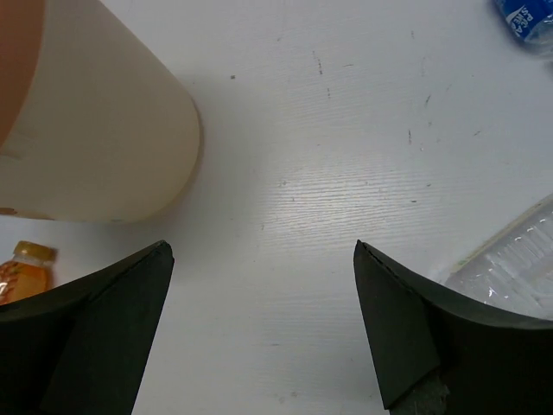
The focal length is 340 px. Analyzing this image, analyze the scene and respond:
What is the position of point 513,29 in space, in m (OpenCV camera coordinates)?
(0.231, -0.178, 0.327)

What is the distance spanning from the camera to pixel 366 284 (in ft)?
0.42

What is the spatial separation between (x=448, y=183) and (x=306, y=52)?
224mm

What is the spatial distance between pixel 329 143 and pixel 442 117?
0.12 metres

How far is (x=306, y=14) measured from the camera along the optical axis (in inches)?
16.30

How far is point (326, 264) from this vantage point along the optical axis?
0.36 m

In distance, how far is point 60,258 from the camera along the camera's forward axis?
0.47 m

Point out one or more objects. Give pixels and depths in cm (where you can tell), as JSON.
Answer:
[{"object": "clear ribbed bottle", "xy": [518, 264]}, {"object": "blue-label bottle", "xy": [527, 17], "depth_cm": 30.5}]

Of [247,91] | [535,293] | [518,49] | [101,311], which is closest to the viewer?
[101,311]

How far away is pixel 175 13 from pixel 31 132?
1.129ft

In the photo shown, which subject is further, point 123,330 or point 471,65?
point 471,65

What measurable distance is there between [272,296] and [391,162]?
0.19 metres

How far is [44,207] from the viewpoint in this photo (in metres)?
0.28

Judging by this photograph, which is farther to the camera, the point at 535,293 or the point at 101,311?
the point at 535,293

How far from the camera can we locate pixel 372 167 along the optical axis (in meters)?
0.36

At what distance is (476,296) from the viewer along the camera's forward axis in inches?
12.50

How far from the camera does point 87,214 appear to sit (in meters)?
0.33

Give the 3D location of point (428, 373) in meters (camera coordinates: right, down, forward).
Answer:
(0.035, 0.038, 0.078)
